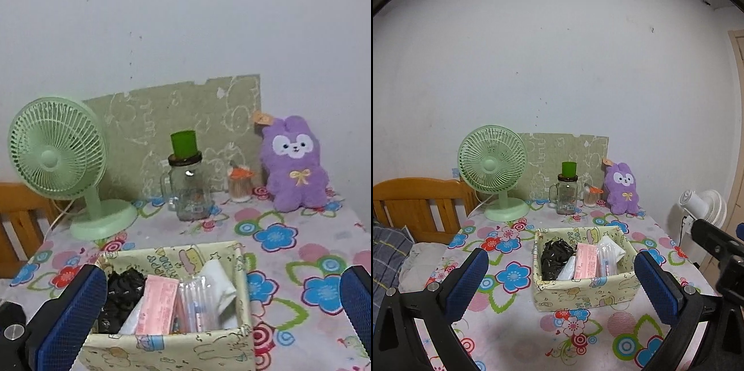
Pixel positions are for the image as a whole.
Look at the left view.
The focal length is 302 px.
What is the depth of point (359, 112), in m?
0.70
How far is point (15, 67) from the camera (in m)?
0.63
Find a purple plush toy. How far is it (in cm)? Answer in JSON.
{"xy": [293, 165], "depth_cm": 62.3}
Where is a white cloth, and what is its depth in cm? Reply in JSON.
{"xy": [220, 285], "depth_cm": 33.3}
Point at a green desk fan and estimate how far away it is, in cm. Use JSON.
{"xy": [64, 163], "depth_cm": 50.4}
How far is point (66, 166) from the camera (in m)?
0.51
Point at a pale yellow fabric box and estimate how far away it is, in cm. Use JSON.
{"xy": [176, 353], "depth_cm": 25.6}
